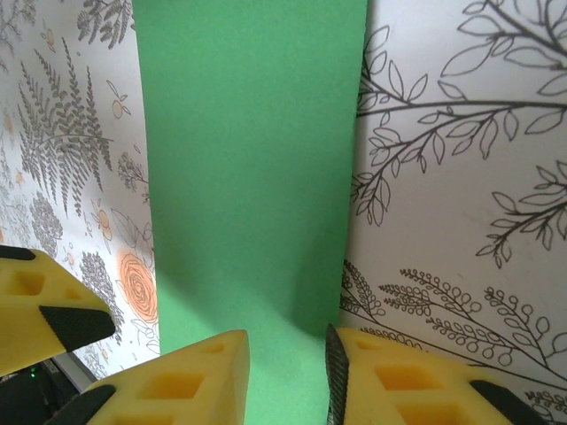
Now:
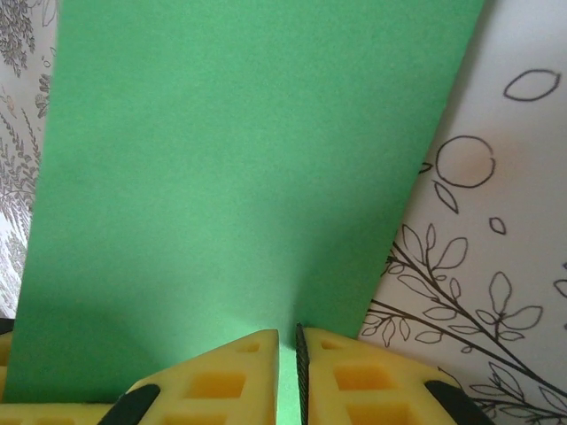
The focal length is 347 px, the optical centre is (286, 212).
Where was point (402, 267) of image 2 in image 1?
[511, 41]
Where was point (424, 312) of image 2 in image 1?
[539, 91]
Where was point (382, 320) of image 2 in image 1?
[480, 123]
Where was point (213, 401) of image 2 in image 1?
on the gripper
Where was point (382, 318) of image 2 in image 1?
[480, 121]
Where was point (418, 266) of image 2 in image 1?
[534, 29]
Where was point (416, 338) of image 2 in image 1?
[527, 131]
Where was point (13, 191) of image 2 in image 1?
[44, 141]
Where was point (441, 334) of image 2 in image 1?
[563, 112]
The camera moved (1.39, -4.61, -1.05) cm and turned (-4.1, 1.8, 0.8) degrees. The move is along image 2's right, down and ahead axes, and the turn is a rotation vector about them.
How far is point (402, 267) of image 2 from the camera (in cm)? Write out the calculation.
Same point in image 1: (511, 41)
Lens distortion: small
With the camera's turn undone = (511, 41) rotated by (4.1, -1.8, -0.8) degrees = (502, 10)
Parallax in y = 10 - 267 = -257 px
Pixels from centre = 10 - 212 = -202 px
Depth = (focal length × move down - pixels from centre × move ahead) / parallax = (347 × (-4.61) - (-202) × (-1.05)) / (-257) = (-1599.67 - 212.1) / (-257) = -1811.77 / (-257) = 7.0 cm
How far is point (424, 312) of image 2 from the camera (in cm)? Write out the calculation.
Same point in image 1: (539, 91)
Lens distortion: small
With the camera's turn undone = (539, 91) rotated by (4.1, -1.8, -0.8) degrees = (528, 62)
Parallax in y = 62 - 312 = -250 px
Pixels from centre = 62 - 212 = -150 px
Depth = (focal length × move down - pixels from centre × move ahead) / parallax = (347 × (-4.61) - (-150) × (-1.05)) / (-250) = (-1599.67 - 157.5) / (-250) = -1757.17 / (-250) = 7.0 cm
